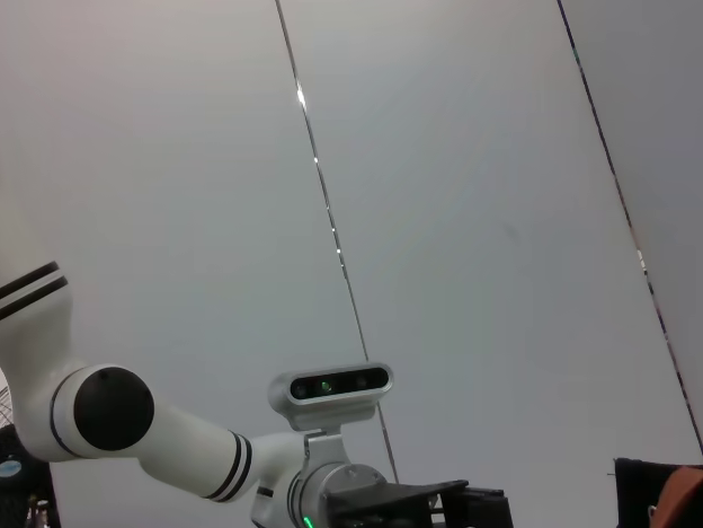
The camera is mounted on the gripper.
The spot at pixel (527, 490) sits 91.7cm from the camera.
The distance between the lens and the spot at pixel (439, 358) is 92.7cm.
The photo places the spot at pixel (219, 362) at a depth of 87.4cm.
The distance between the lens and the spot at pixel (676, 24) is 85.8cm.
